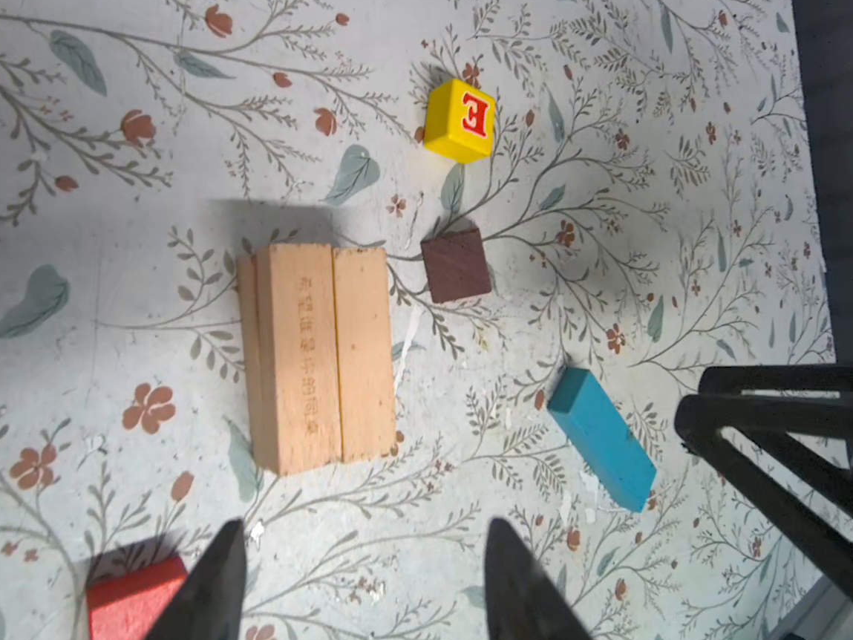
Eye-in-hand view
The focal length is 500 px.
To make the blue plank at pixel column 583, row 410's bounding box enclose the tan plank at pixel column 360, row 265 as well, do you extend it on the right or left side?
left
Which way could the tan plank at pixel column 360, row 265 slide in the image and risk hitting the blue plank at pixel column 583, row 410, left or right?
right
